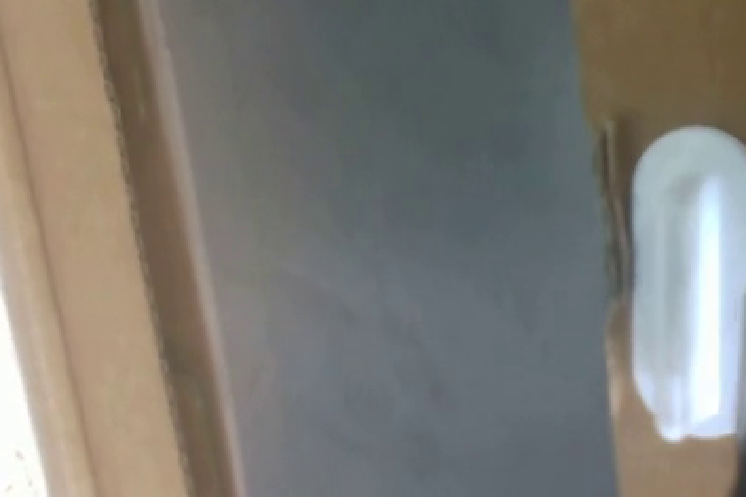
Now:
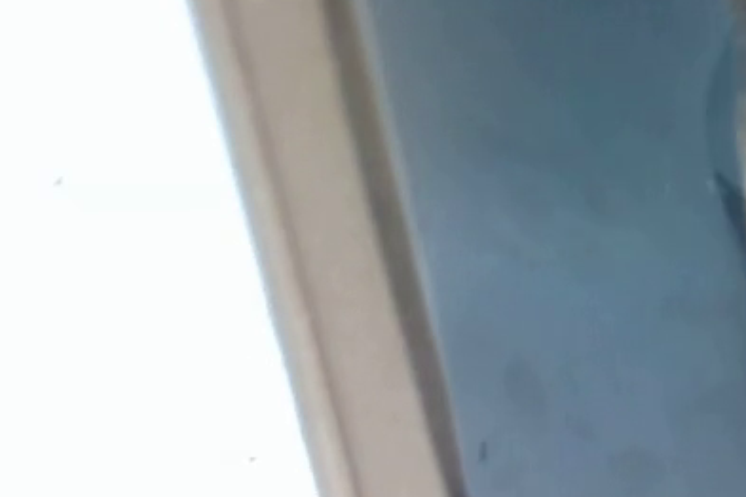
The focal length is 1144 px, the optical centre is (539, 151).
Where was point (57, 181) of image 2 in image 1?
out of view
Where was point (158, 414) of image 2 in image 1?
out of view
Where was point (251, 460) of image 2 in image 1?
out of view
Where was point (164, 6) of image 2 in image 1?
out of view
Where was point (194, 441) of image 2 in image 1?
out of view
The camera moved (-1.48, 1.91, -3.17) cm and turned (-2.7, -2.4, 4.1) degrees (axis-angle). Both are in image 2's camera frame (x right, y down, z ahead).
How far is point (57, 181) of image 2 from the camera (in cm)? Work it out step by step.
Same point in image 1: out of view, so can't triangulate
Depth: about 19.3 cm
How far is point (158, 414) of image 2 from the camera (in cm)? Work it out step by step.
Same point in image 1: out of view, so can't triangulate
Depth: about 21.0 cm
